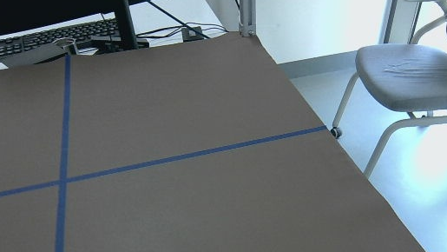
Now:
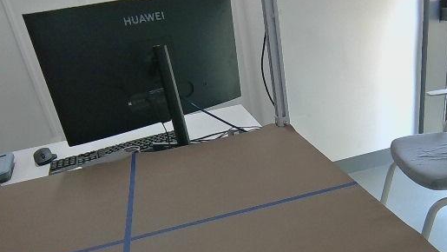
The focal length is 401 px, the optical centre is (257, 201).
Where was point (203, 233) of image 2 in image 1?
[153, 179]
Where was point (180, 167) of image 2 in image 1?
[125, 82]
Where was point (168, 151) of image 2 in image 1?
[111, 56]
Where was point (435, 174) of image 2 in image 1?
[397, 94]
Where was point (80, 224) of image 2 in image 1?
[4, 153]
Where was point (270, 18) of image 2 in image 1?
out of view
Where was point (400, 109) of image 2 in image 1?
[370, 9]
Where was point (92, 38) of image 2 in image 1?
out of view
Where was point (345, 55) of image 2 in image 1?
out of view
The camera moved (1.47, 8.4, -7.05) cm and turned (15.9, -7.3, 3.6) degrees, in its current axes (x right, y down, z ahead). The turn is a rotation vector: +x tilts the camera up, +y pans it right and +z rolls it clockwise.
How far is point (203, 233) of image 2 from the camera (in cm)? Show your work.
In image 1: (153, 179)
Lens distortion: small
Corrected for the turn = (153, 179) rotated by (-15.9, 7.3, -3.6) degrees = (207, 296)
Shift in y = 296 - 233 = 63 px
Pixels from centre = 296 - 201 = 95 px
Depth = (focal length × move down - pixels from centre × move ahead) / shift = (401 × 8.4 - 95 × (-7.05)) / 63 = (3368.4 - (-669.75)) / 63 = 4038.15 / 63 = 64.1 cm
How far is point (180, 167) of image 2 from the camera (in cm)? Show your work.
In image 1: (125, 82)
Lens distortion: small
Corrected for the turn = (125, 82) rotated by (-15.9, 7.3, -3.6) degrees = (180, 205)
Shift in y = 205 - 167 = 38 px
Pixels from centre = 205 - 201 = 4 px
Depth = (focal length × move down - pixels from centre × move ahead) / shift = (401 × 8.4 - 4 × (-7.05)) / 38 = (3368.4 - (-28.2)) / 38 = 3396.6 / 38 = 89.4 cm
